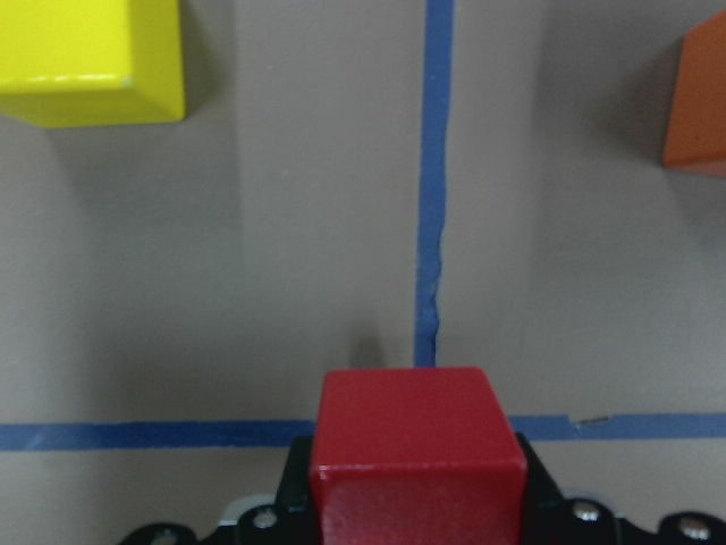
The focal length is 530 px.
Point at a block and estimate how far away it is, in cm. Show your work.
Location: (420, 464)
Edge pixels: (312, 456), (523, 456)
Apparent size = 523 - 312 = 211 px
True size ≈ 5.1 cm
Depth = focal length · true size / apparent size = 530 · 5.1 / 211 = 12.8 cm
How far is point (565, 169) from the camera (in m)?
0.189
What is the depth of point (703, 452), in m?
0.203
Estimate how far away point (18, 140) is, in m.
0.178
